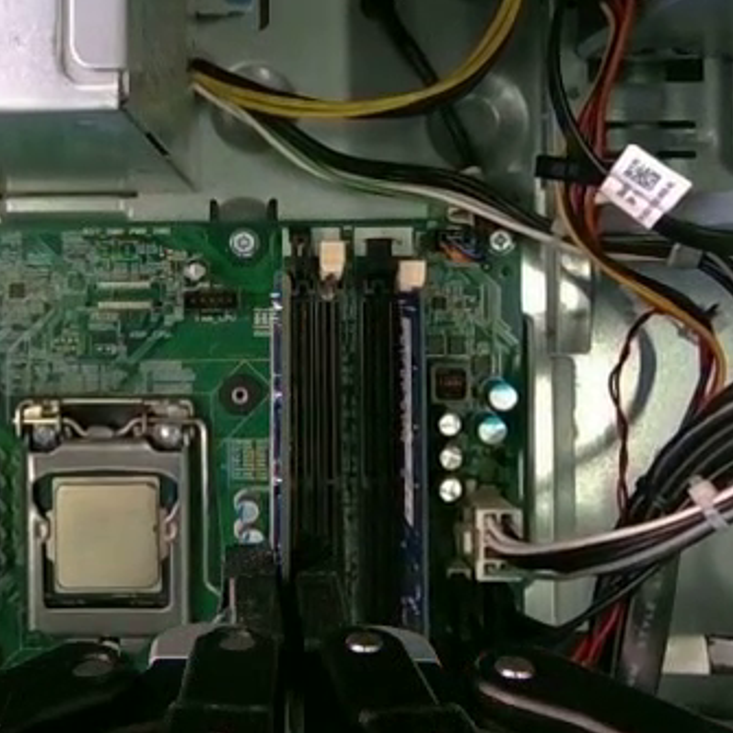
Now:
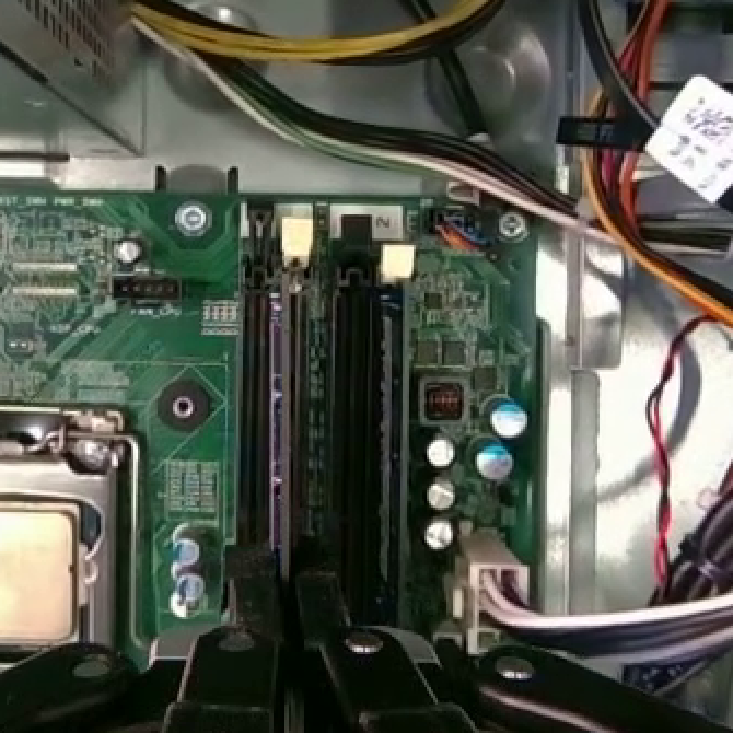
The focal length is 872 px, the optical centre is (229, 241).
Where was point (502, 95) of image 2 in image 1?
[489, 132]
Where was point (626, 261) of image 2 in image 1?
[593, 266]
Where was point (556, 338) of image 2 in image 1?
[539, 330]
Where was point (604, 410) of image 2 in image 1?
[579, 387]
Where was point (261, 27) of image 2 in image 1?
[297, 87]
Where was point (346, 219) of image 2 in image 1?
[371, 242]
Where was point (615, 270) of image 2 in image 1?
[584, 274]
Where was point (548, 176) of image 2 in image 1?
[528, 200]
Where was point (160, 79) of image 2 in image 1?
[209, 127]
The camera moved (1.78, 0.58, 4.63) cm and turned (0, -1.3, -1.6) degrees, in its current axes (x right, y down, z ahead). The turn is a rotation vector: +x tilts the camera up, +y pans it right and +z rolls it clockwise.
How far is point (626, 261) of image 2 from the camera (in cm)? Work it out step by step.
Same point in image 1: (593, 266)
Lens distortion: small
Corrected for the turn = (593, 266) rotated by (0, 1.3, 1.6) degrees = (616, 277)
Shift in y = 277 - 261 = 16 px
Pixels from centre = 277 - 241 = 36 px
Depth = (focal length * move down - pixels from centre * move ahead) / shift = (872 * 0.58 - 36 * 4.63) / 16 = (505.76 - 166.68) / 16 = 339.08 / 16 = 21.2 cm
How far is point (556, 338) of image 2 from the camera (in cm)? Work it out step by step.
Same point in image 1: (539, 330)
Lens distortion: small
Corrected for the turn = (539, 330) rotated by (0, 1.3, 1.6) degrees = (559, 340)
Shift in x = 559 - 556 = 3 px, too small to triangulate
Depth by eye ~ 20.3 cm
